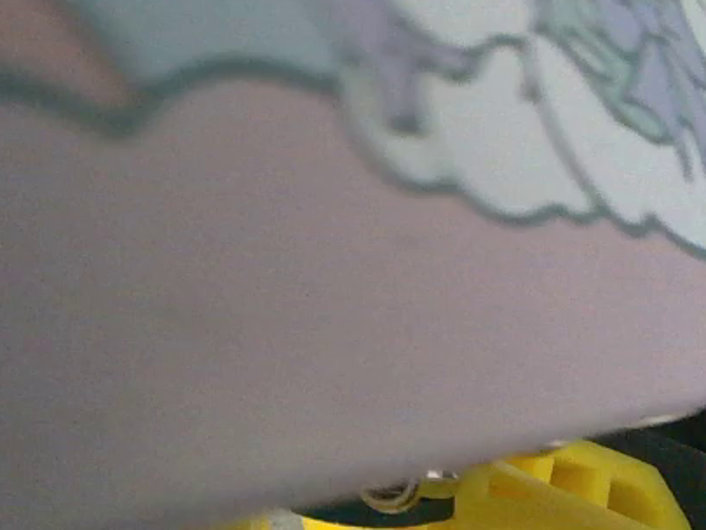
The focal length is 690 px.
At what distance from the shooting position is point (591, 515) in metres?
0.07

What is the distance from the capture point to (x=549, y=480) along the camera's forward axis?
123mm

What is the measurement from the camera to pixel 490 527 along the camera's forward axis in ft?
0.23

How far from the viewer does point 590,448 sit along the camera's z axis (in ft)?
0.41
